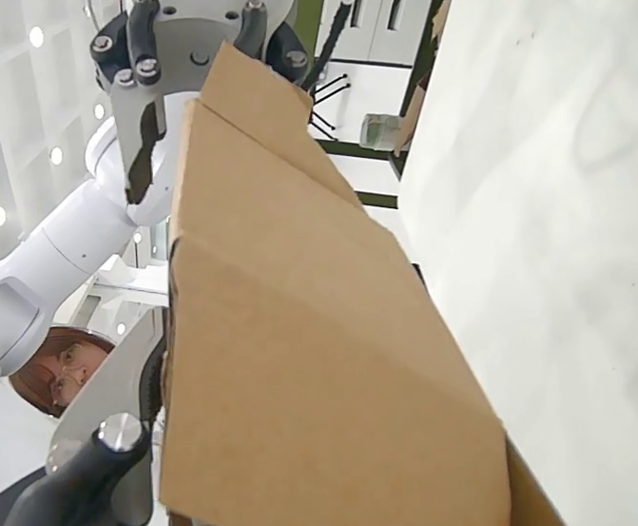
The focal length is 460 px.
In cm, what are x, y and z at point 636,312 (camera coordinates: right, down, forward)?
(15.3, 2.5, 25.5)

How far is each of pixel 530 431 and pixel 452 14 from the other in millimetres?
441

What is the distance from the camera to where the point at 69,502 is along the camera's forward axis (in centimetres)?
6.1

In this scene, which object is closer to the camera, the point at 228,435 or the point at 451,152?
the point at 228,435

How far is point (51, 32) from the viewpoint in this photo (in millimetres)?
5259

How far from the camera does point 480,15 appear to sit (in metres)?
0.480

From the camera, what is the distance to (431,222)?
0.549 metres

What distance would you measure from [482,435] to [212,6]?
18.2 centimetres

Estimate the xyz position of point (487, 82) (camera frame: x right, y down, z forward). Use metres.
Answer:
(0.144, -0.159, 0.453)

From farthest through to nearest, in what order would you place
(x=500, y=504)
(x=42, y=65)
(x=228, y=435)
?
(x=42, y=65) → (x=500, y=504) → (x=228, y=435)

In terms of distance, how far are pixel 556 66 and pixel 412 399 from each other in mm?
338

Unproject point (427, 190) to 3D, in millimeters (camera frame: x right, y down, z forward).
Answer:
(119, -83, 572)

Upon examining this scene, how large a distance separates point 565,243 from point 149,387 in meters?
0.298

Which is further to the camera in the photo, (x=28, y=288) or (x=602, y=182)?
(x=28, y=288)

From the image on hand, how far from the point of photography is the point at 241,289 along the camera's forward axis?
0.079 metres

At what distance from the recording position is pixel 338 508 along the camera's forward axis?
0.223 feet

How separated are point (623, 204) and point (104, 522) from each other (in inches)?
11.54

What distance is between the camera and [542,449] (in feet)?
1.013

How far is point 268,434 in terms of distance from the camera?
6.8cm

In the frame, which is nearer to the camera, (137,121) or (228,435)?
(228,435)

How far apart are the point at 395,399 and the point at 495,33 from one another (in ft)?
1.450

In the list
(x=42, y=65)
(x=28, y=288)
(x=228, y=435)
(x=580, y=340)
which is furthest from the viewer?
(x=42, y=65)

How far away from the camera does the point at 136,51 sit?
0.566ft
